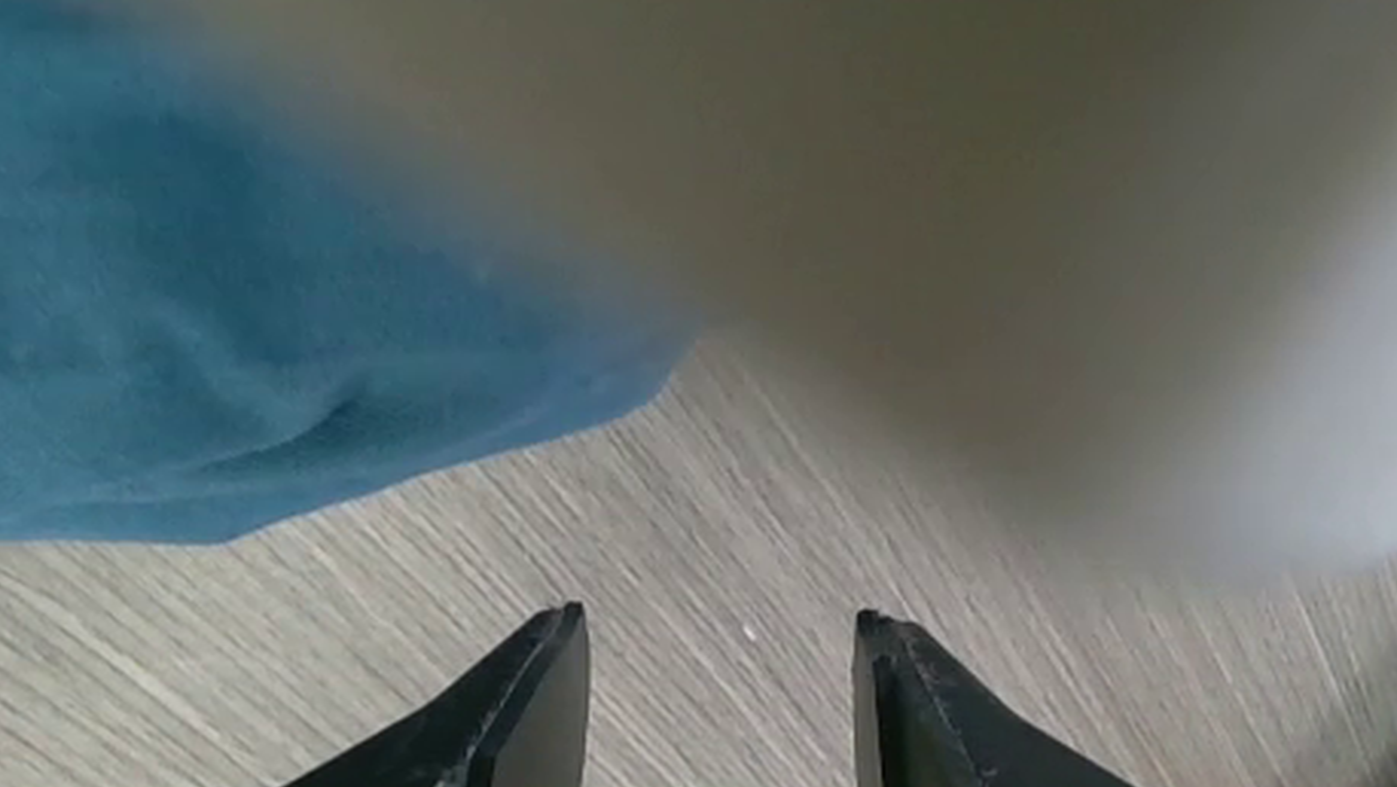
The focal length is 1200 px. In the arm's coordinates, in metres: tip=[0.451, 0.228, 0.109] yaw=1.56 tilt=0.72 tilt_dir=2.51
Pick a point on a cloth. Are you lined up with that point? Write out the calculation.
Cloth: pixel (83, 306)
Spot straight below the gripper: (519, 456)
Gap right in the picture: about -0.066 m
Gap up in the picture: about 0.041 m
Picture right, in the arm's axes = (cos(yaw), sin(yaw)) = (cos(1.56), sin(1.56)) = (0.011, 1.000)
Picture up, in the arm's axes = (-sin(yaw), cos(yaw)) = (-1.000, 0.011)
Move = gap right * picture right + gap up * picture up = -0.066 * (0.011, 1.000) + 0.041 * (-1.000, 0.011) = (-0.042, -0.066) m
New position = tip + move = (0.451, 0.228) + (-0.042, -0.066) = (0.409, 0.162) m
Length of the move = sqrt((-0.042)^2 + (-0.066)^2) = 0.078 m
Lined up (within 0.02 m)? 0.078 >= 0.02, so no
